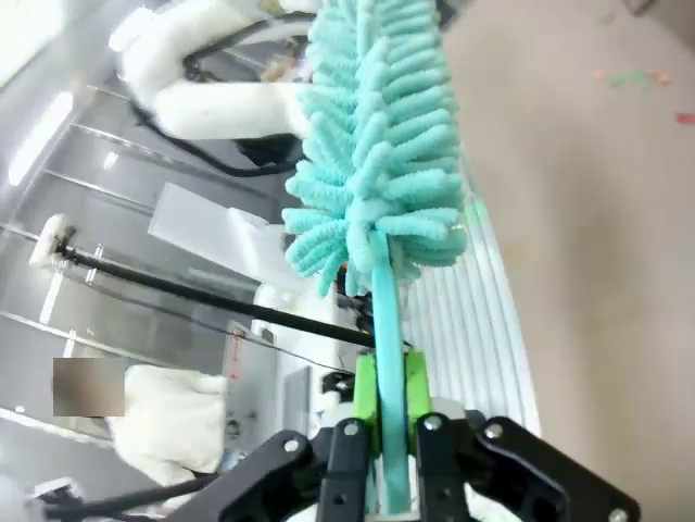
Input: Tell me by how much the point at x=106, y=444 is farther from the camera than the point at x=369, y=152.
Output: 75.8 inches
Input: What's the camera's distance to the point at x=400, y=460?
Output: 4.6 inches
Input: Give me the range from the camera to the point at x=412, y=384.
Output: 5.0 inches
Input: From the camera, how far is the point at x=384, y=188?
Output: 5.9 inches
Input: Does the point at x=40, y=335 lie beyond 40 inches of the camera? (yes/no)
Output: yes
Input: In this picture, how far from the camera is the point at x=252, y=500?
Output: 3.3 inches
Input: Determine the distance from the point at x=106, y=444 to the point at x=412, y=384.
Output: 105.8 inches
